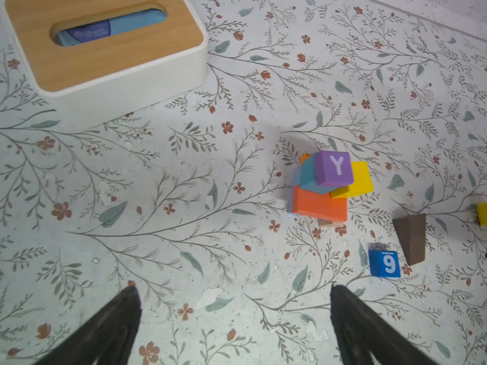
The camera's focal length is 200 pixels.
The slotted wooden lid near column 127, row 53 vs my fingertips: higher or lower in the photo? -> Higher
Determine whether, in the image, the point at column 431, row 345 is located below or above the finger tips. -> Below
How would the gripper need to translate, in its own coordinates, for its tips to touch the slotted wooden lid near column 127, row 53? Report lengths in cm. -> 11.0 centimetres to the left, 10.3 centimetres up, 18.3 centimetres forward
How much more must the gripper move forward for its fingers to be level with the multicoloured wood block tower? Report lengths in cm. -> 11.5 centimetres
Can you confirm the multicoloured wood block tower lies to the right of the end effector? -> Yes
